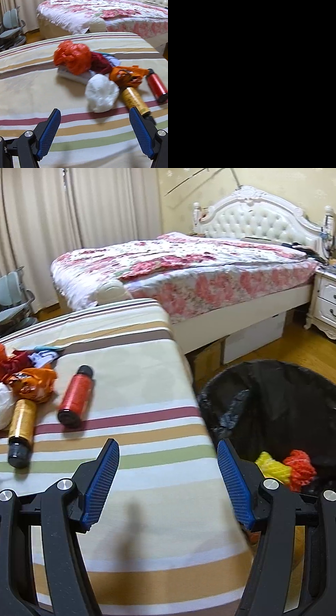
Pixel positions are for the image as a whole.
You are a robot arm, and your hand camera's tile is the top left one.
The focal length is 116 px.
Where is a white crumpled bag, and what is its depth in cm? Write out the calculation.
Pixel: (101, 94)
Edge pixels: (94, 112), (107, 76)
Span in pixels = √((107 − 94)² + (112 − 76)²) = 38 px
Actual span ≈ 5.5 cm
Depth = focal length × actual span / span in pixels = 116 × 5.5 / 38 = 16.8 cm
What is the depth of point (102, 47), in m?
0.31
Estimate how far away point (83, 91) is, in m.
0.20
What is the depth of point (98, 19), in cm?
53.5
